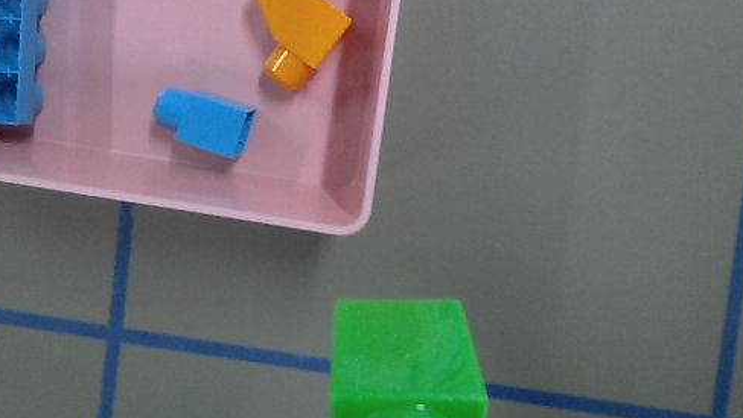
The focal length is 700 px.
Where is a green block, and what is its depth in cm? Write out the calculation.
Position in the image: (408, 385)
Edges: (332, 390), (484, 390)
Apparent span = 484 − 332 = 152 px
Real span ≈ 3.0 cm
Distance from the camera = focal length × real span ÷ apparent span = 700 × 3.0 ÷ 152 = 13.8 cm
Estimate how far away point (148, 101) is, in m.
0.463
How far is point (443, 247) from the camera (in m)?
0.455
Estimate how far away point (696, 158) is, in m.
0.447
